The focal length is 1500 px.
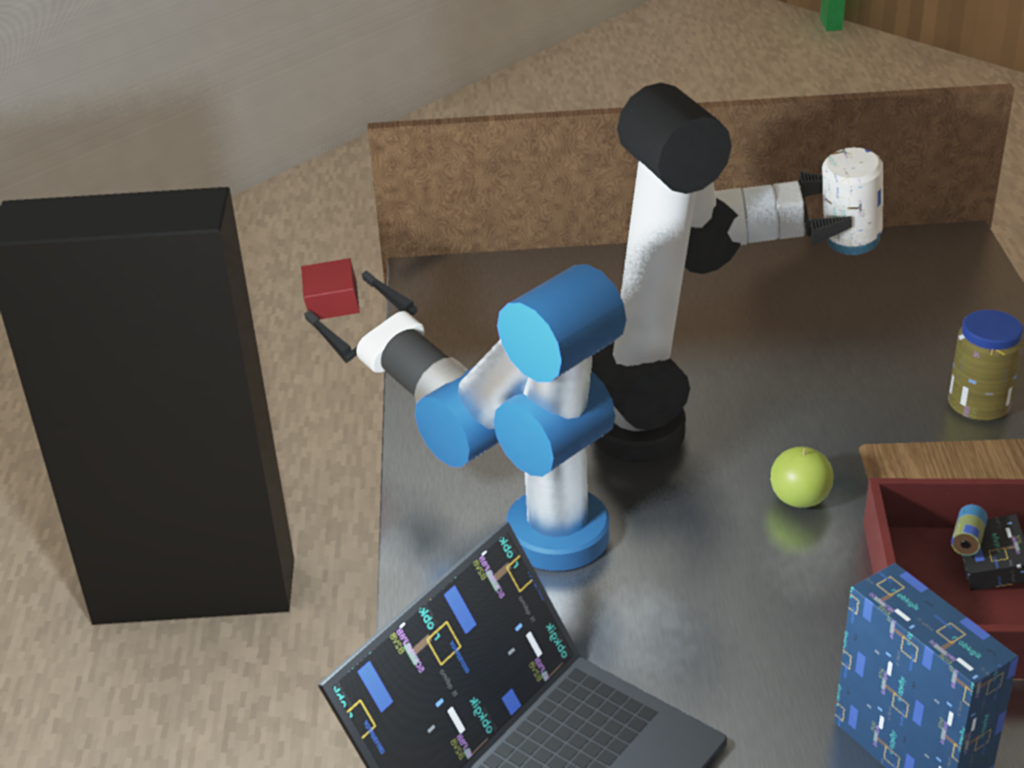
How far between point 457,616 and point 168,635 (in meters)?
1.278

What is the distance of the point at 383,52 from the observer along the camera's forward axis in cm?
426.7

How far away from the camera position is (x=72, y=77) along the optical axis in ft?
11.721

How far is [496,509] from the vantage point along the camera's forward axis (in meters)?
1.951

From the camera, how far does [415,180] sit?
2389mm

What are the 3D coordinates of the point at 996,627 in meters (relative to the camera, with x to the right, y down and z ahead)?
(0.531, 0.267, 1.643)

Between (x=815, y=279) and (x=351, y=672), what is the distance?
3.790 feet

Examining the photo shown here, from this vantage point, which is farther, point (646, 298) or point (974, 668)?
point (646, 298)

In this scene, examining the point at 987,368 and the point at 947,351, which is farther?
the point at 947,351

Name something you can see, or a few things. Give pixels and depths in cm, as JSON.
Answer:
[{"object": "block", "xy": [330, 288], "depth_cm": 200.5}]

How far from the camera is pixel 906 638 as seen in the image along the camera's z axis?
57.99 inches

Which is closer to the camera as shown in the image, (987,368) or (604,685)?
(604,685)

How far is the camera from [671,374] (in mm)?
1955

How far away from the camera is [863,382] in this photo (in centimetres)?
213.9

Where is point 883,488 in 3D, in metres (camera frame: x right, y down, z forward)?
(0.459, 0.129, 1.850)

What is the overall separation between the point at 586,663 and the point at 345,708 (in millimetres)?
325

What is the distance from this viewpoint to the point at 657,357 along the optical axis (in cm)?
195.2

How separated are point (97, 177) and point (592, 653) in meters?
2.437
